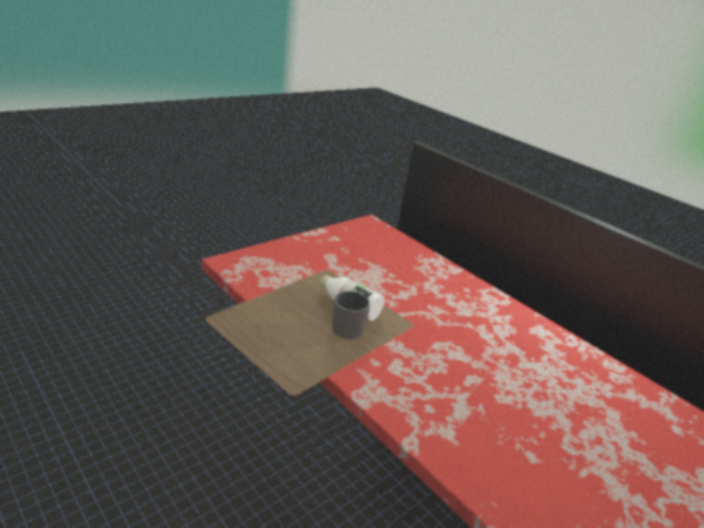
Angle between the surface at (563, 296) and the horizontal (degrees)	90
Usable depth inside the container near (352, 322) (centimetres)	6.9
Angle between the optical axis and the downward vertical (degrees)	60
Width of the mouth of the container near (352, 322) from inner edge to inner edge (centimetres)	6.7
